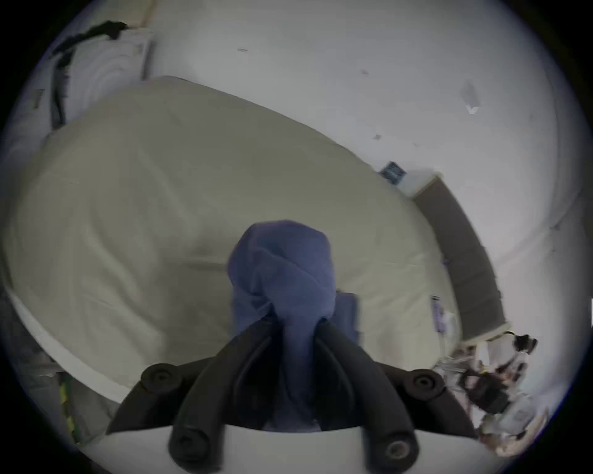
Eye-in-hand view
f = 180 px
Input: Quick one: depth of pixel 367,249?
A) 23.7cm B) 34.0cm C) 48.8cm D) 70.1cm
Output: C
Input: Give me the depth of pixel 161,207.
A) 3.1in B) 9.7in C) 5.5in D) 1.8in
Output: B
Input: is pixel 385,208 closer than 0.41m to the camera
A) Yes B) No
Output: B
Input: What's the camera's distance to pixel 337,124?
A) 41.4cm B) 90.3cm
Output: B
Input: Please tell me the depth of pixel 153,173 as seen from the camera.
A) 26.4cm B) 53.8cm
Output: A
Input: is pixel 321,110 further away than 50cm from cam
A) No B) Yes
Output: B
